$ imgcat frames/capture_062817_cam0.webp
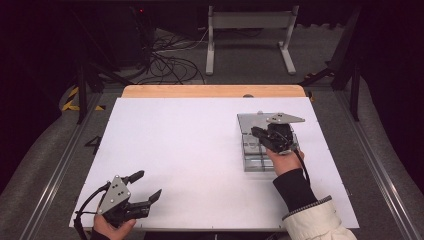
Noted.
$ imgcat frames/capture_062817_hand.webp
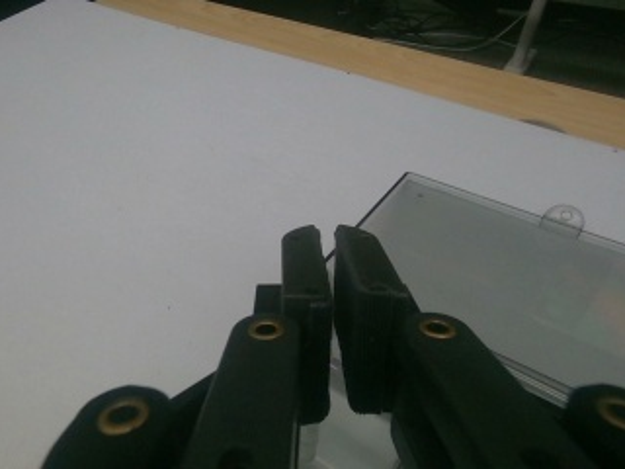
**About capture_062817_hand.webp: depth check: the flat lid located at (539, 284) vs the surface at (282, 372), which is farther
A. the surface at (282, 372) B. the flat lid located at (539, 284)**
B.

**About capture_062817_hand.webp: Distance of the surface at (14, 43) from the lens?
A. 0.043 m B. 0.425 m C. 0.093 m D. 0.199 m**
B.

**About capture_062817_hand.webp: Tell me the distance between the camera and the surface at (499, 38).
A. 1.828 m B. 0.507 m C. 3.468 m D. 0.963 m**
A.

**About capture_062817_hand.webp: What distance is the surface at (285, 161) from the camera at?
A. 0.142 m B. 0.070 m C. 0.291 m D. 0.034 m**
C.

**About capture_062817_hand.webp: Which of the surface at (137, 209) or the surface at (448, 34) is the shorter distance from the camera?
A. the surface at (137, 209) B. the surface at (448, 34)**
A.

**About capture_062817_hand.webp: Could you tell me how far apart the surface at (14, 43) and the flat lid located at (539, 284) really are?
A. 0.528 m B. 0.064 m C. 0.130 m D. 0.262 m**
A.

